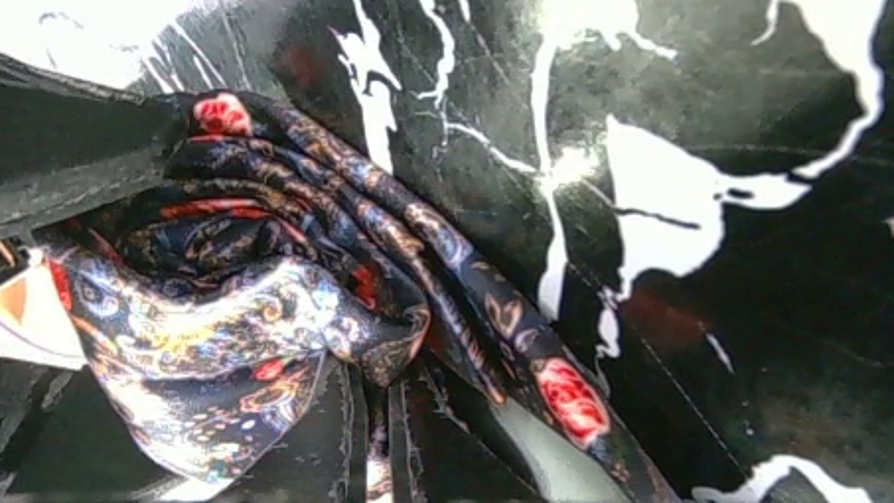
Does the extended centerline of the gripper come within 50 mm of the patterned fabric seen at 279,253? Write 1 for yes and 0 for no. 1
